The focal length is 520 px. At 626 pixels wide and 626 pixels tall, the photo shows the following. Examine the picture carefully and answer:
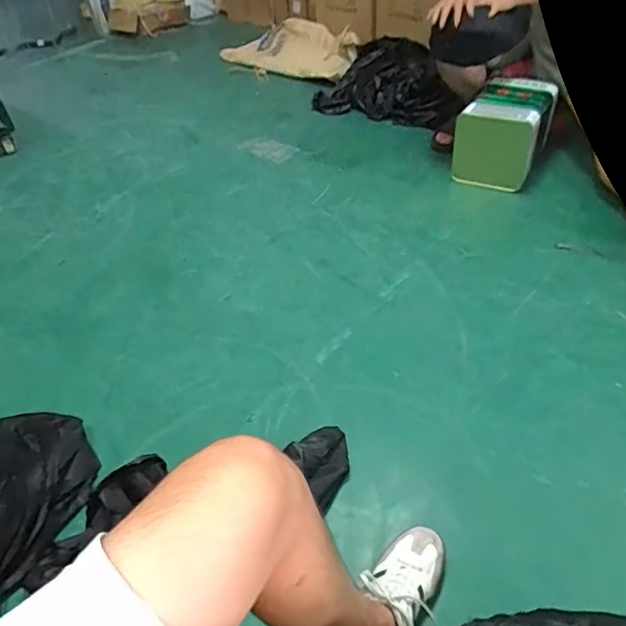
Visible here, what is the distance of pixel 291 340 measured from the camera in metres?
1.280

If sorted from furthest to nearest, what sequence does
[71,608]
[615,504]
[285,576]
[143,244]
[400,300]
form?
1. [143,244]
2. [400,300]
3. [615,504]
4. [285,576]
5. [71,608]

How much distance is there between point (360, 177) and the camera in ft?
6.034

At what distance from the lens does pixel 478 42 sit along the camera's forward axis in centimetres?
154.2

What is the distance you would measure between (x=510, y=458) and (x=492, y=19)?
1296mm

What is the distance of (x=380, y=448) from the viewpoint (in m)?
1.033

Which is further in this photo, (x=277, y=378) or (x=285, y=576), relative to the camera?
(x=277, y=378)

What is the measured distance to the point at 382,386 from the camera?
1.140 meters

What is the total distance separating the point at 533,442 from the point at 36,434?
987 millimetres

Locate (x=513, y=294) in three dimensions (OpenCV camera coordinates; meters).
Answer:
(0.516, -0.047, 1.329)

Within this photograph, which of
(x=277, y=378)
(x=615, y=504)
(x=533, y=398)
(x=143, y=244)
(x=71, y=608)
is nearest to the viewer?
(x=71, y=608)

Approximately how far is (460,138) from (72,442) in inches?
54.78

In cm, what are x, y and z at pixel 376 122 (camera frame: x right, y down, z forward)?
(25.1, -75.9, 205.6)

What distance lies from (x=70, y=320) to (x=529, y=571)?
1.220 m

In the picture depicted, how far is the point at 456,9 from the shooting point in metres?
1.499

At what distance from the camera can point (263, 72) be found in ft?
8.001

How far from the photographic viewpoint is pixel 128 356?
127.2 cm

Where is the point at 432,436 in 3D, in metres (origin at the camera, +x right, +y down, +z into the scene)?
(0.239, 0.246, 1.031)

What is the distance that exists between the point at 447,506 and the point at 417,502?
0.054 meters

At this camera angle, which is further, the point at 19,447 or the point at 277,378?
the point at 277,378

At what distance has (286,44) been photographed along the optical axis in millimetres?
2546

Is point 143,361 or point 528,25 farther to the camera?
point 528,25

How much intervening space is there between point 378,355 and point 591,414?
45.7cm
